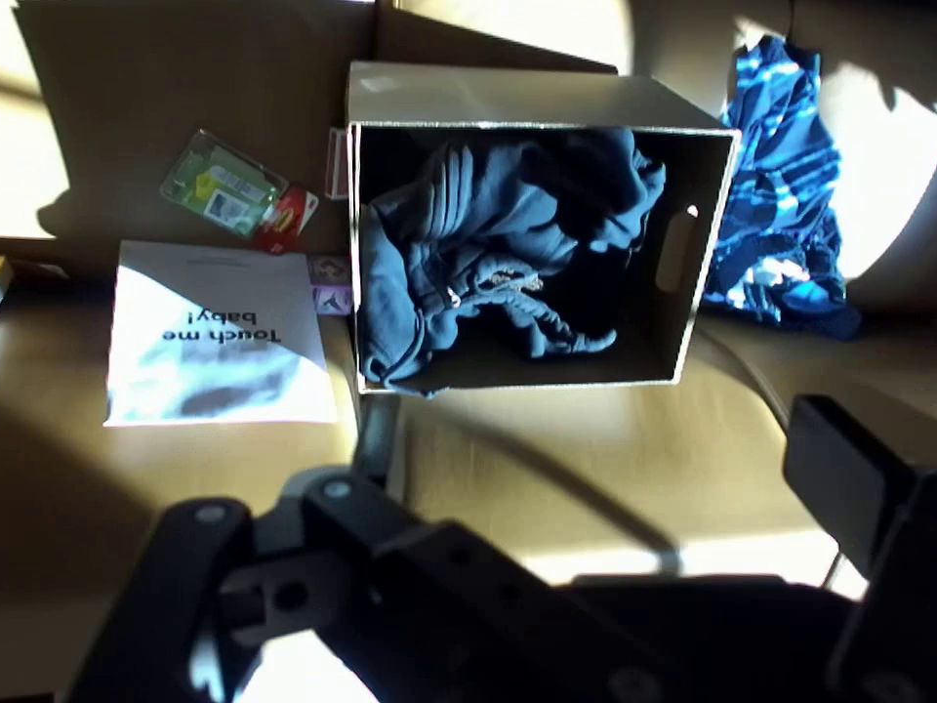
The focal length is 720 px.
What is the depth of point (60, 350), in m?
0.813
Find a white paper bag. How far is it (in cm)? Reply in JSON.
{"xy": [222, 322], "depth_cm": 85.3}
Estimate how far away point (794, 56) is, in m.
1.007
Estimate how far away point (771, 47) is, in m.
0.988
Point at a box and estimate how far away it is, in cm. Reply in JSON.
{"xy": [481, 99], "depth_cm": 74.5}
